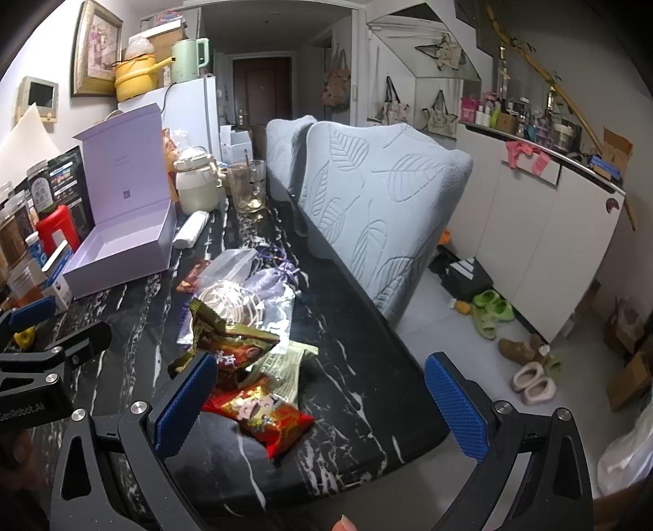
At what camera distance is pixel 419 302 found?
138.4 cm

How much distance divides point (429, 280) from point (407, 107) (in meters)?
1.555

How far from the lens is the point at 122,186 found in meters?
0.418

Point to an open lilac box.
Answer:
[123, 249]

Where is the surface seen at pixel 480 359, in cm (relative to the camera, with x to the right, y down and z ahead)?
(80.7, 40.7, 104.3)

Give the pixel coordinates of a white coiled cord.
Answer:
(233, 302)

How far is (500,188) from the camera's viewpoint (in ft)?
3.659

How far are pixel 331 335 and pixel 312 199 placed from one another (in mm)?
399

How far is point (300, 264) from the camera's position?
0.379 metres

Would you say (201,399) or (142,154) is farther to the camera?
(142,154)

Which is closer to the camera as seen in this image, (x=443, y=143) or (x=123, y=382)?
(x=123, y=382)

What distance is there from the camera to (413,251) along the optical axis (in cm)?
31.3

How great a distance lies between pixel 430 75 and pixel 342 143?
86.04 inches

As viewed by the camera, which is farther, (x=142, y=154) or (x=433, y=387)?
(x=142, y=154)

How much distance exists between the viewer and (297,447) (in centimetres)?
17.3

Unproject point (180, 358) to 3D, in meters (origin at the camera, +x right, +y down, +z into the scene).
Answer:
(-0.127, 0.071, 0.192)

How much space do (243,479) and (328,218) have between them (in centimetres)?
48.6

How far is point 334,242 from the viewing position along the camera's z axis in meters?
0.503

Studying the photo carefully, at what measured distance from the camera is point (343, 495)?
15.1cm

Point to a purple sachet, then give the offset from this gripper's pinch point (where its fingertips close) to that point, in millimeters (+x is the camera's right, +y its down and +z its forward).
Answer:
[272, 280], offset (-59, -35, 163)
